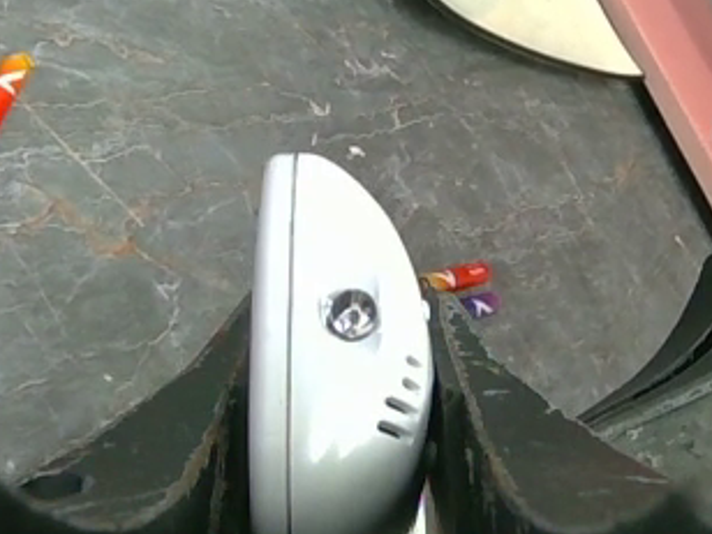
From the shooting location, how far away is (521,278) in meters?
0.439

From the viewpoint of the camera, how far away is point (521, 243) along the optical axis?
45.3 cm

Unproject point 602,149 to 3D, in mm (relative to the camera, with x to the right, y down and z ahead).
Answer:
(154, -74, 560)

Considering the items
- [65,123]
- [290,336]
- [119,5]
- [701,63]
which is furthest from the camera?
[701,63]

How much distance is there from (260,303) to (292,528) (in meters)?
0.023

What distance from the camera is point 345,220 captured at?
0.326ft

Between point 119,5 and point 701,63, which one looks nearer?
point 119,5

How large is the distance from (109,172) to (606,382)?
26.4 centimetres

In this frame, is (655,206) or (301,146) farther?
(655,206)

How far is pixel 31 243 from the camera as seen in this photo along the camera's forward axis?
278mm

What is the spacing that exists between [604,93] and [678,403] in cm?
41.9

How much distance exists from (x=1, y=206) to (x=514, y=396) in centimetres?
21.7

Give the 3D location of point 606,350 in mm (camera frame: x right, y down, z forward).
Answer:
(127, 41, 459)

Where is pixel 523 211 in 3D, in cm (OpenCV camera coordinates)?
(8.7, -2.9, 46.8)

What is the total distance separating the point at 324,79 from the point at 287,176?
0.315 m

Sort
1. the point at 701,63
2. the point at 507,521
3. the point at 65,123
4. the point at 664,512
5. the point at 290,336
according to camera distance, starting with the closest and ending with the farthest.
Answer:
the point at 664,512
the point at 507,521
the point at 290,336
the point at 65,123
the point at 701,63

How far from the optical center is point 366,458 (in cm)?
9.3

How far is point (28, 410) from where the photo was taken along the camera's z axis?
25.5 centimetres

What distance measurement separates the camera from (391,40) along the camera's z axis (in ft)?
1.500

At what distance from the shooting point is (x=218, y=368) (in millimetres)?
113

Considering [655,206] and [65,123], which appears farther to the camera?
[655,206]

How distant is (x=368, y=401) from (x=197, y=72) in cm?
28.7

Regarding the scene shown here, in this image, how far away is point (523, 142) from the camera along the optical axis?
1.639ft
